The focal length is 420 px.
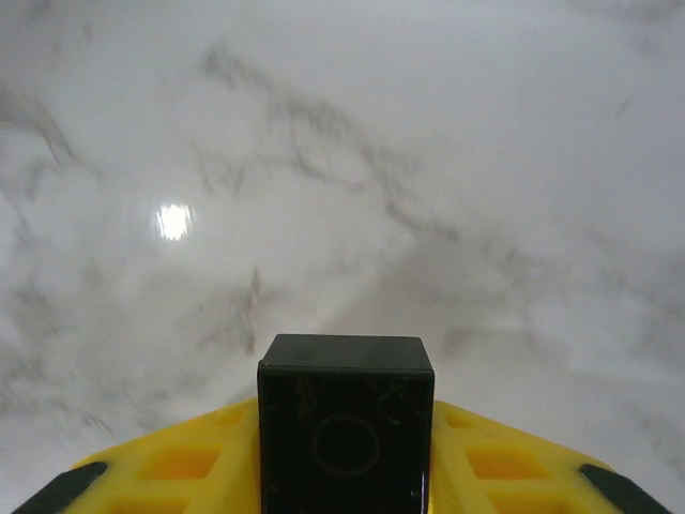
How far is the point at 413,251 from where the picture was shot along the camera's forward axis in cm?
16.1

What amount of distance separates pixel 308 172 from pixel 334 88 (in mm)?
35

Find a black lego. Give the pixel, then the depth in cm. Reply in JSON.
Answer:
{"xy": [345, 428], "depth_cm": 7.5}

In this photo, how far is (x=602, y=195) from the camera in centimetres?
15.2

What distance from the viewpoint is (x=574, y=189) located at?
0.153 m

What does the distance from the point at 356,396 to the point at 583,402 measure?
11.9cm

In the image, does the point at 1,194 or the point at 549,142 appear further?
the point at 1,194

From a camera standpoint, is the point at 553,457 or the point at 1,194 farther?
the point at 1,194

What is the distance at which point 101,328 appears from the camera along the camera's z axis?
0.582ft

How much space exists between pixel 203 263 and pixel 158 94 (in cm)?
7.4

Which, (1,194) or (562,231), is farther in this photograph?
(1,194)

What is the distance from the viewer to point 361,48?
164mm

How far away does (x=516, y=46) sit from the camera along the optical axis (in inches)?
6.15

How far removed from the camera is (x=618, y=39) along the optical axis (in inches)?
5.97

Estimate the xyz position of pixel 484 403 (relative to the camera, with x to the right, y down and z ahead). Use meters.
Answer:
(0.053, 0.053, 0.157)

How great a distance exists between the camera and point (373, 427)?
0.074m

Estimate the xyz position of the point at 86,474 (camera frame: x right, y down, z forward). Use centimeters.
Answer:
(-3.7, 3.1, 6.0)

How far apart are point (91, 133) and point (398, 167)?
0.131 meters
